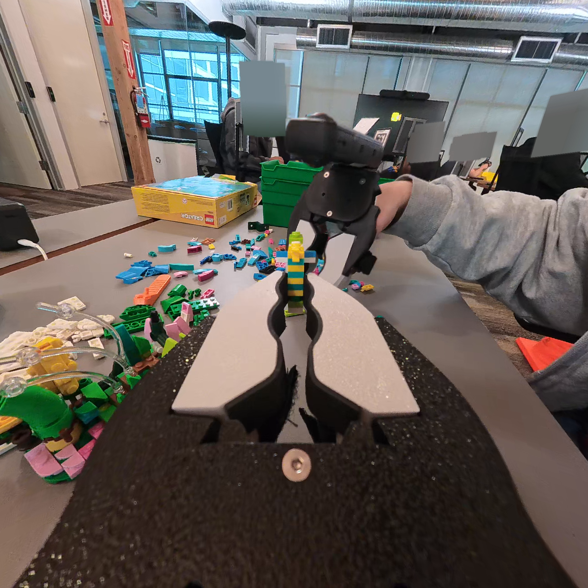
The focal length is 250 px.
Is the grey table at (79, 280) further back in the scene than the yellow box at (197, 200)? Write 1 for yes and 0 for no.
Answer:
0
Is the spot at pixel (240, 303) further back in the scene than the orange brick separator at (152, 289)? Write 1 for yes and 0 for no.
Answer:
0
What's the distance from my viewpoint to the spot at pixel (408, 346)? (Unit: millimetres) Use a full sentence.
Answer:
The estimated depth of the spot at pixel (408, 346) from the camera is 82 millimetres.
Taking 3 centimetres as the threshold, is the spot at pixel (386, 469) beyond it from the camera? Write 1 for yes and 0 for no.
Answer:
1
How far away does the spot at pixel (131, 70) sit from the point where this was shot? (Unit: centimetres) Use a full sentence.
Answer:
The camera is separated from the spot at pixel (131, 70) by 273 centimetres.
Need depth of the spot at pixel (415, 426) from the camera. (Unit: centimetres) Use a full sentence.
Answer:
From the lens, the spot at pixel (415, 426) is about 6 centimetres away.
